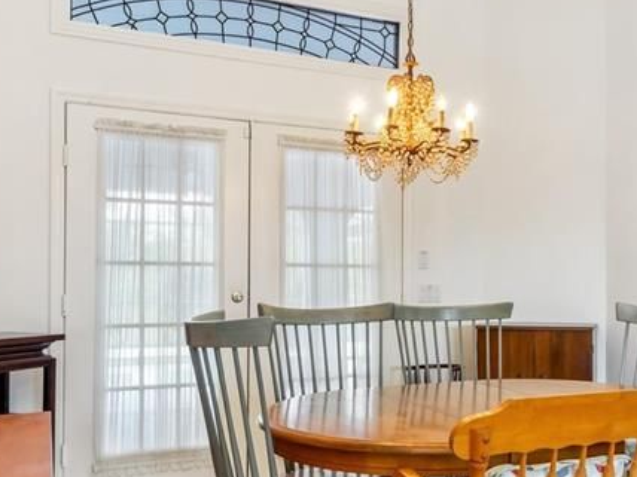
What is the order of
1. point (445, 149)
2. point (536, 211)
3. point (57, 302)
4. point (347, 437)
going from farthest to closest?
1. point (536, 211)
2. point (57, 302)
3. point (445, 149)
4. point (347, 437)

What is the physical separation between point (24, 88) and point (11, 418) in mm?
2218

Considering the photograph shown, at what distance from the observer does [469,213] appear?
502 centimetres

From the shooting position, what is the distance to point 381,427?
84.4 inches

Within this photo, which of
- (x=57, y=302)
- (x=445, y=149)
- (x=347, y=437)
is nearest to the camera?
(x=347, y=437)

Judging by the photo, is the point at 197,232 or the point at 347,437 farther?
the point at 197,232

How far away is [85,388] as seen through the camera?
13.6 feet

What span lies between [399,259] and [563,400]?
3.38 m

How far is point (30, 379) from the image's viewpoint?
3.99 metres

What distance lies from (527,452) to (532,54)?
159 inches

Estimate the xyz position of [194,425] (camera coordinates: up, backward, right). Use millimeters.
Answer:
(-1077, -4315, -687)

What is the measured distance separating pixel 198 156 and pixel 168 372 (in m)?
1.23

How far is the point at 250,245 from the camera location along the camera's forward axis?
4.45m

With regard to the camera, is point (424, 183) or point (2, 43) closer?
point (2, 43)

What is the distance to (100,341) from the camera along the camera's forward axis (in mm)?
4171

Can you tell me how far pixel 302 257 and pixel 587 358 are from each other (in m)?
1.88

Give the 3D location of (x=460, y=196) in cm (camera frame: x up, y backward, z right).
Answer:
(28, -501, 99)

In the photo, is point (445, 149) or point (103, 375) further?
point (103, 375)

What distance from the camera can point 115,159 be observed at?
13.9ft

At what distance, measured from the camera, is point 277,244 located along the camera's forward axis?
451 centimetres

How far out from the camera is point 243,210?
14.6 feet

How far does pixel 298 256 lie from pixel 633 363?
2179mm

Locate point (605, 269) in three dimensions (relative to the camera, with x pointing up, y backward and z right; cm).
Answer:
(-21, -465, 189)
